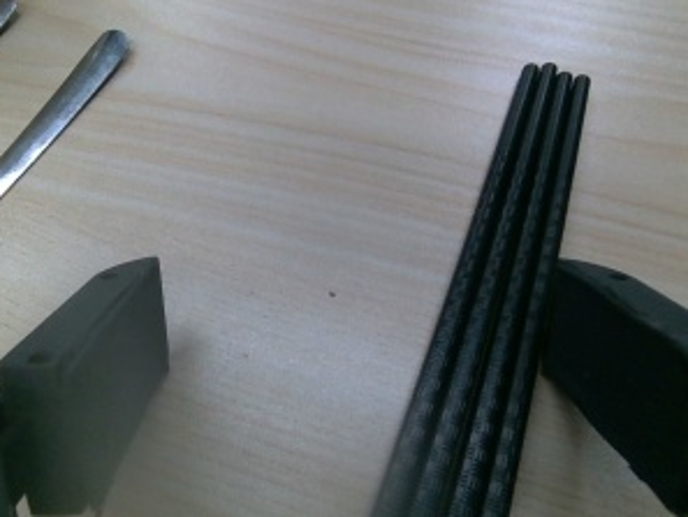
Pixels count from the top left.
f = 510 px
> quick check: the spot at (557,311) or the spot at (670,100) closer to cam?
the spot at (557,311)
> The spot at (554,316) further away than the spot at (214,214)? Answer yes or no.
no
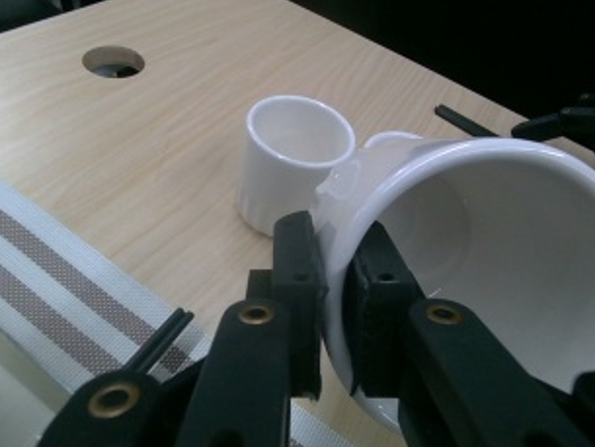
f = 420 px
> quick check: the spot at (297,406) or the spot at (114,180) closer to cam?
the spot at (297,406)
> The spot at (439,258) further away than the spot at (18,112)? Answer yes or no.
no
